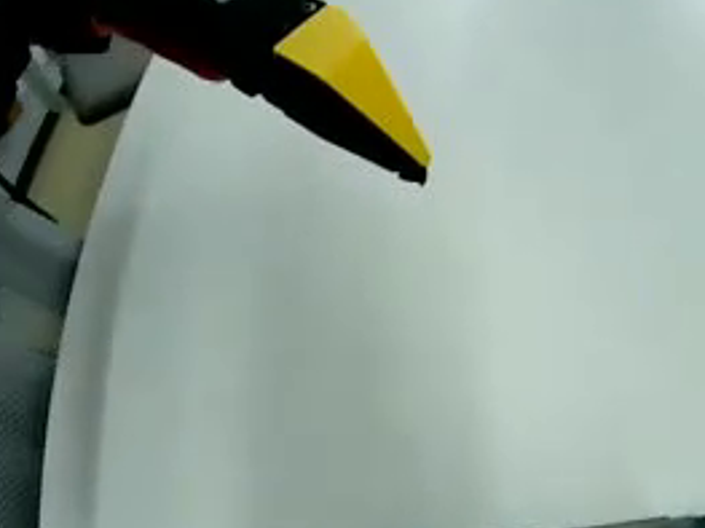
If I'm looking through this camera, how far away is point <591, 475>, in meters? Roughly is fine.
0.18 meters
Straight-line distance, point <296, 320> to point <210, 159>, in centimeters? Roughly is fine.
13 centimeters
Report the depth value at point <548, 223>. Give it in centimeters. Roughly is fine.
25 centimeters
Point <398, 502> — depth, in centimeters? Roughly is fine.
19 centimeters
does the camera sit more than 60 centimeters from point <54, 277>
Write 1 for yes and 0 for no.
0
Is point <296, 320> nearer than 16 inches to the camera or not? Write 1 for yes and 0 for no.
1
